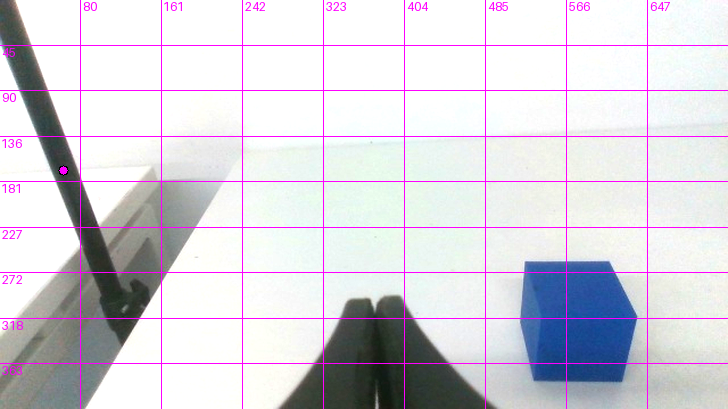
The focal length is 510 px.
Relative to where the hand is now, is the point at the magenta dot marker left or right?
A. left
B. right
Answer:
A
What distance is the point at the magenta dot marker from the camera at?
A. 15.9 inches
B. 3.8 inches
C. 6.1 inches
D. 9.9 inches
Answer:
A
